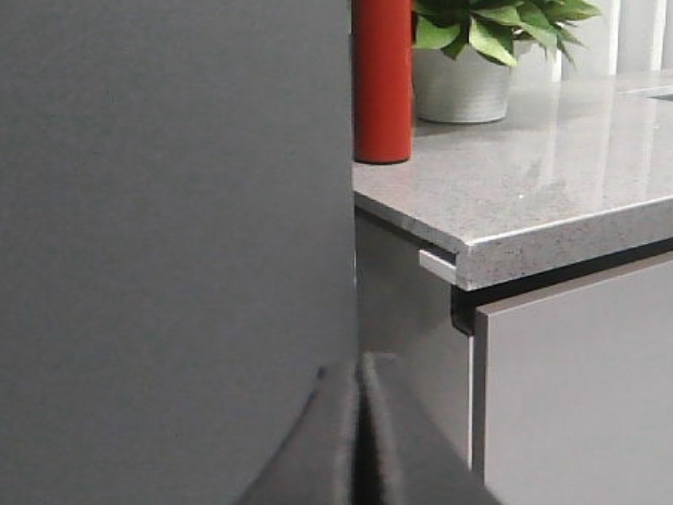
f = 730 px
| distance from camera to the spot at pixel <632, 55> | 1.68 m. |
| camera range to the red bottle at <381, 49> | 0.84 m. |
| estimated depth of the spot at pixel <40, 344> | 0.43 m. |
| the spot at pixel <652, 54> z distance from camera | 1.70 m. |
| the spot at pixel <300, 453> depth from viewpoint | 0.08 m. |
